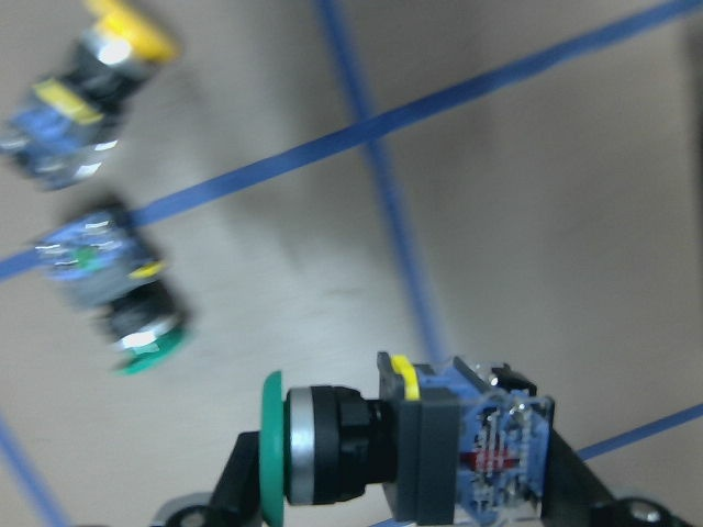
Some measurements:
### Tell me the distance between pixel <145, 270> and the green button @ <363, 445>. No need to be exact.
About 6 inches

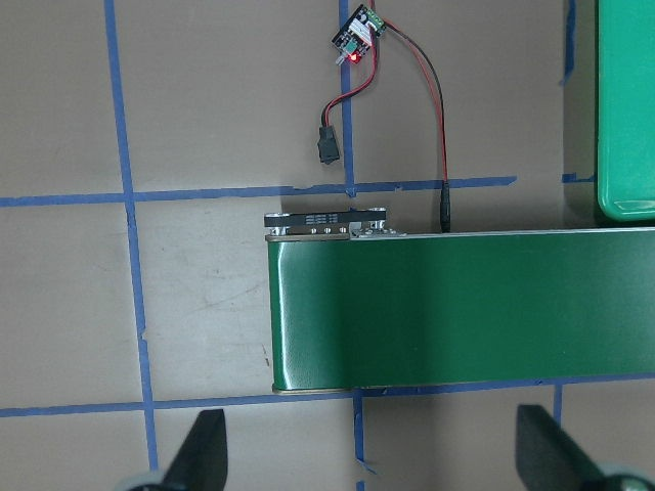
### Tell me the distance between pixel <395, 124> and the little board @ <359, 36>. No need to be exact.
About 4 inches

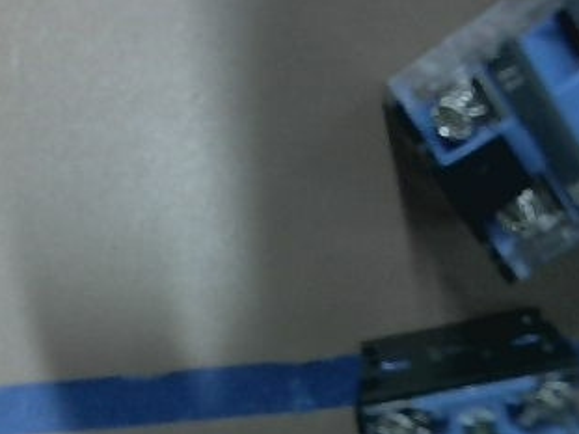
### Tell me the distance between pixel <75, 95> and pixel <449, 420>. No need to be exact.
About 3 inches

